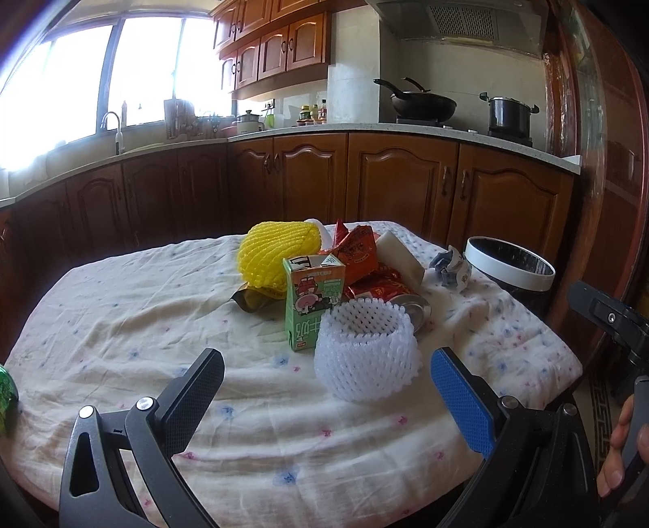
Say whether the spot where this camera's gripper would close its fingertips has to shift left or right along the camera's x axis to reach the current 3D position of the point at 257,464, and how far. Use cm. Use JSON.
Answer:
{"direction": "left", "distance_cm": 5.2}

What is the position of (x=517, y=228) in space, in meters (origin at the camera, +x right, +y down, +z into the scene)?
(0.691, -0.163, 0.725)

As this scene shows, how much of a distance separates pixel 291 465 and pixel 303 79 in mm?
2036

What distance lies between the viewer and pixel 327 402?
0.204m

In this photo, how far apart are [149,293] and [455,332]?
452mm

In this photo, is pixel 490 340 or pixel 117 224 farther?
pixel 117 224

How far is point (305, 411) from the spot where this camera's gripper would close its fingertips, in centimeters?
10.6

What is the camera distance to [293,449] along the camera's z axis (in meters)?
0.160

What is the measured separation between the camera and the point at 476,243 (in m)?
0.540

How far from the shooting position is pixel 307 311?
24.3 cm

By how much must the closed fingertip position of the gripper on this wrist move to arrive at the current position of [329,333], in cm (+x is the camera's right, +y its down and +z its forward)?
(0.2, 1.3, 7.0)

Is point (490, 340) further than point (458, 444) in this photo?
Yes

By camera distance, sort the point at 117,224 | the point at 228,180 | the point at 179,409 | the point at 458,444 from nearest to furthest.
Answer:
the point at 179,409 → the point at 458,444 → the point at 117,224 → the point at 228,180

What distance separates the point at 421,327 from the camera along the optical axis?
29.8 cm

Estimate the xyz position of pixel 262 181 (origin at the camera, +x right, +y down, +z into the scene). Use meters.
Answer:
(-0.359, -0.506, 1.302)

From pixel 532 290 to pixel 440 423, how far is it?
368 millimetres

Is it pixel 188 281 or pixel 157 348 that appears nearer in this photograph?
pixel 157 348

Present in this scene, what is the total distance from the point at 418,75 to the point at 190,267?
157.4 cm

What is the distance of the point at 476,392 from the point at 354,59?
1.613 meters

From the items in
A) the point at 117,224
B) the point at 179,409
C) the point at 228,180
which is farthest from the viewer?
the point at 228,180

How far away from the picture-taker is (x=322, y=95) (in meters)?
1.508

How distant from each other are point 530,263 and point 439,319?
417 mm

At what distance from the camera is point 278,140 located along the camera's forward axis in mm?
1153

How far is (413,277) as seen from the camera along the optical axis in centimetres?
34.4

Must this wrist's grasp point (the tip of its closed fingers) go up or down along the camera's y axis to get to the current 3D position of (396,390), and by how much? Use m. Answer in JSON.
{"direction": "down", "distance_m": 0.063}

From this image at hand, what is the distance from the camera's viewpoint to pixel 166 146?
41.28 inches

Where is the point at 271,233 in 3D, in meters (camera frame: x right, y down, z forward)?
(-0.063, -0.045, 0.280)
